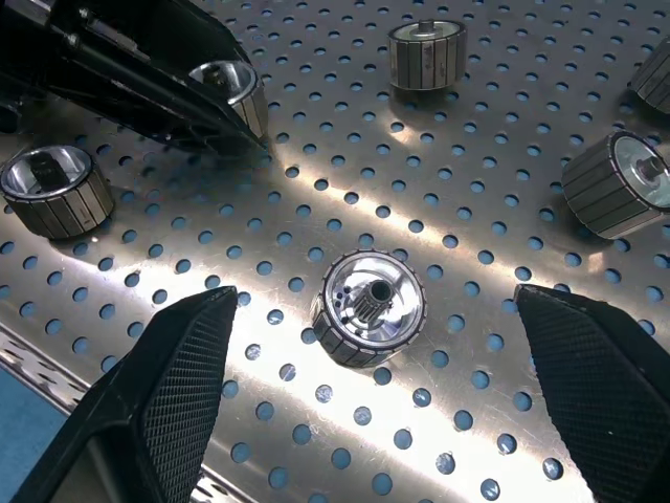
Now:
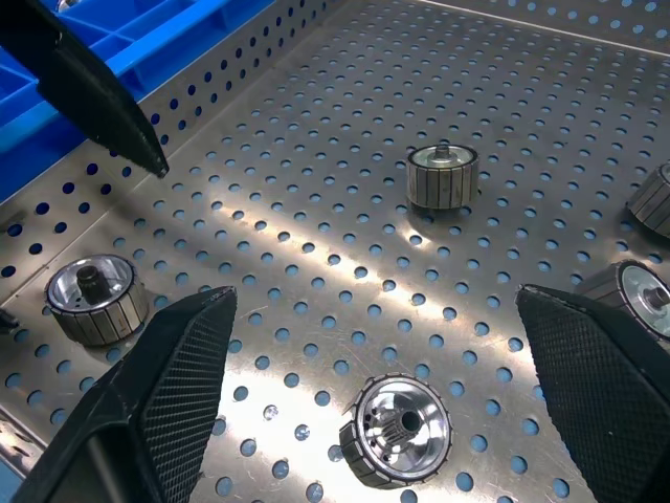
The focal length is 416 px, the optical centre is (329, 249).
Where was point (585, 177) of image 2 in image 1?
[585, 58]
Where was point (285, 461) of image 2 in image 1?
[257, 344]
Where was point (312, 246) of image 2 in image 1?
[286, 136]
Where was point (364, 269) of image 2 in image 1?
[342, 158]
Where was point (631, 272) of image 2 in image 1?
[625, 145]
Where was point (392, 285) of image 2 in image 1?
[370, 173]
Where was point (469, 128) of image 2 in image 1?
[460, 9]
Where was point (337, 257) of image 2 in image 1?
[313, 146]
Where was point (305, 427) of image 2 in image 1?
[278, 312]
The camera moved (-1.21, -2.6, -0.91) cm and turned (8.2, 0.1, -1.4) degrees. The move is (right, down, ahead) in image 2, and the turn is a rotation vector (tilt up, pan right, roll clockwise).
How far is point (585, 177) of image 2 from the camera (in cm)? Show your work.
Same point in image 1: (585, 58)
Lens distortion: small
With the camera's turn undone = (585, 58) rotated by (-8.2, -0.1, 1.4) degrees = (575, 132)
Disparity in y = 132 - 177 = -45 px
Pixels from centre = 132 - 249 = -117 px
Depth = (focal length × move down - pixels from centre × move ahead) / disparity = (416 × (-2.6) - (-117) × (-0.91)) / (-45) = (-1081.6 - 106.47) / (-45) = -1188.07 / (-45) = 26.4 cm
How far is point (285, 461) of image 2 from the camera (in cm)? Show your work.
Same point in image 1: (257, 344)
Lens distortion: small
With the camera's turn undone = (257, 344) rotated by (-8.2, -0.1, 1.4) degrees = (250, 407)
Disparity in y = 407 - 461 = -54 px
Pixels from centre = 407 - 249 = 158 px
Depth = (focal length × move down - pixels from centre × move ahead) / disparity = (416 × (-2.6) - 158 × (-0.91)) / (-54) = (-1081.6 - (-143.78)) / (-54) = -937.82 / (-54) = 17.4 cm
